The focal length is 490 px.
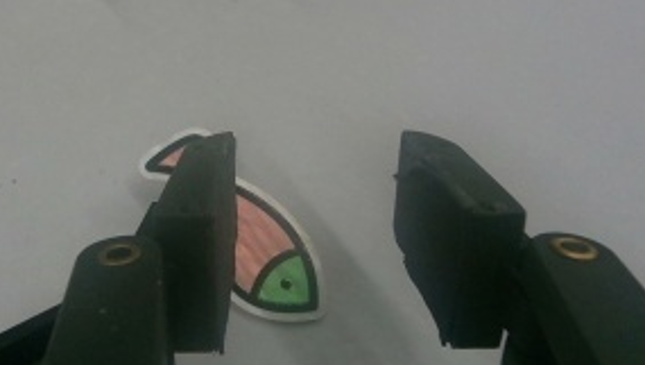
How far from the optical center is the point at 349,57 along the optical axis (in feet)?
0.549

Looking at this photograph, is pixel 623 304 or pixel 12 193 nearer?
pixel 623 304

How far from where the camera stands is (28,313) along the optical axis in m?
0.106

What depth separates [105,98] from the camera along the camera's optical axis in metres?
0.141

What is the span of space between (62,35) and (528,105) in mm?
155

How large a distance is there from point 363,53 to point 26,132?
0.108 m

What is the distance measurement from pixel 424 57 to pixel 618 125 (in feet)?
0.224

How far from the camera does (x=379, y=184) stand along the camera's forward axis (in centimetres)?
14.2

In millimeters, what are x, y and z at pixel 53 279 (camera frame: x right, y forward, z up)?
(-63, 111, -23)

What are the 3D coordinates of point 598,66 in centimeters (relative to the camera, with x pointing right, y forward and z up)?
(10.0, 18.7, 4.2)

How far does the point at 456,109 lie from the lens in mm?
163

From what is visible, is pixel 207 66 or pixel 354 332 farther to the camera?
pixel 207 66

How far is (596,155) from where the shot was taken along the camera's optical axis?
16.3cm

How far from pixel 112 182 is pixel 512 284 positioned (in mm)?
99

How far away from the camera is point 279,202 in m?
0.133

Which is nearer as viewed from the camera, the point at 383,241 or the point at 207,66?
the point at 383,241

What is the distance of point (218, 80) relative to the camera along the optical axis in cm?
15.2

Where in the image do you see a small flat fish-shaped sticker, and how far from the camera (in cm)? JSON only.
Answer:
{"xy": [270, 250], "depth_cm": 12.5}
